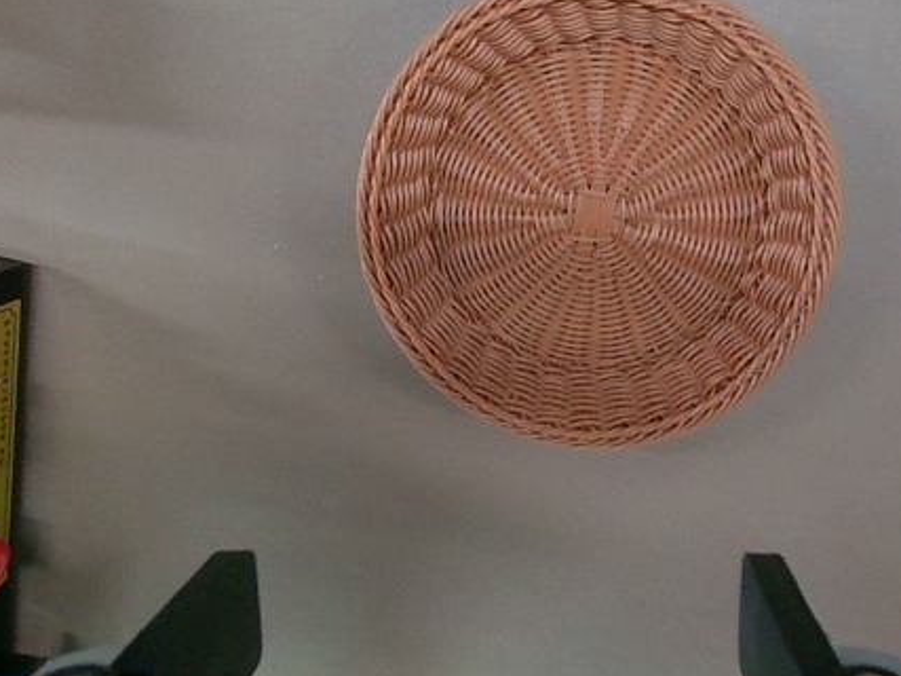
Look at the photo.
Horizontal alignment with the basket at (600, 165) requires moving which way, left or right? Hmm, right.
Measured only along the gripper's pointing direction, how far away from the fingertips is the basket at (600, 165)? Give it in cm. 38.2 centimetres.
